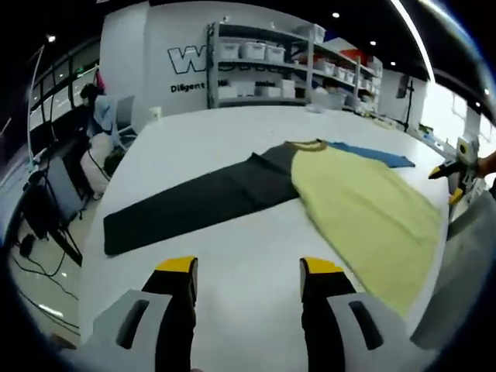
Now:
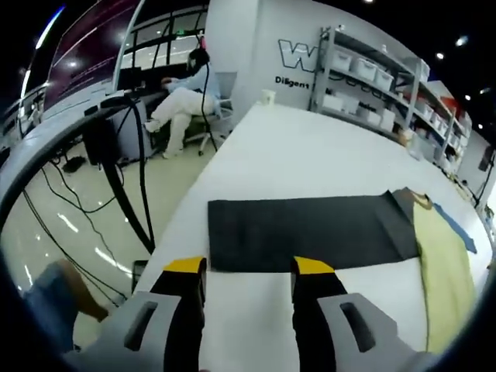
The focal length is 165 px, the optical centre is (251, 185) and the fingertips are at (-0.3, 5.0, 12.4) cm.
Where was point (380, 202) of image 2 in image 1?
[243, 167]
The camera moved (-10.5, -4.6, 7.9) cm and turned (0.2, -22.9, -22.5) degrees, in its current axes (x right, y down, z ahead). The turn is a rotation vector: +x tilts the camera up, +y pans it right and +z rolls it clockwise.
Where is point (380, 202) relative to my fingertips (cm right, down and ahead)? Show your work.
Same point in image 1: (243, 167)
Lens distortion: too large to triangulate
Depth ≈ 23.6 cm
Right of the camera ≈ 24.0 cm
Down from the camera ≈ 3.2 cm
From the fingertips = (right, down, depth) − fingertips = (24.0, 3.2, 23.6) − (-0.3, 5.0, 12.4) = (24.3, -1.8, 11.2) cm
Is that point where the fingertips would close? no
